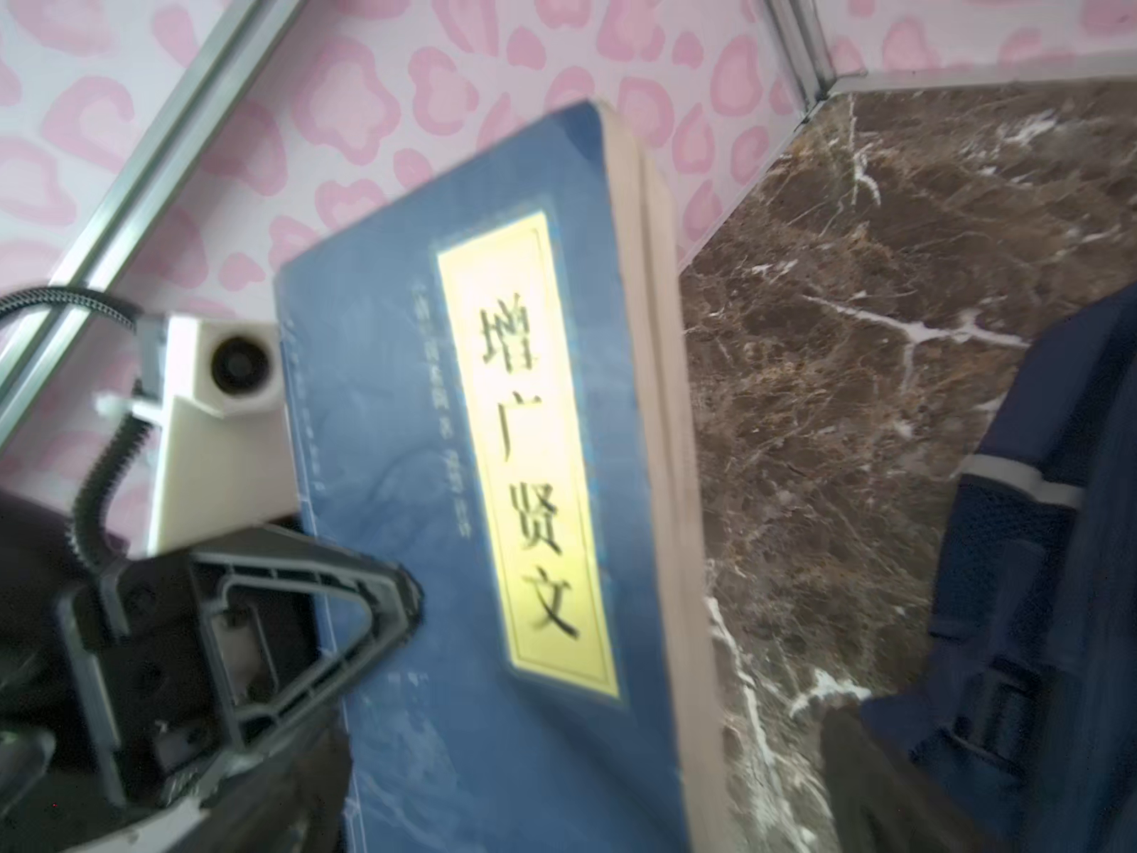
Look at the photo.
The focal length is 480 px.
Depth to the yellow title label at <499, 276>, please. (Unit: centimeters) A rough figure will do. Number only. 9
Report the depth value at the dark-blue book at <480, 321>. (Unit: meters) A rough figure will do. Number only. 0.10
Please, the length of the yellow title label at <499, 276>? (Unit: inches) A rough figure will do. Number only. 3
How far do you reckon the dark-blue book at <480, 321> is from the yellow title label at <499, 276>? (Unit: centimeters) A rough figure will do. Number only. 1
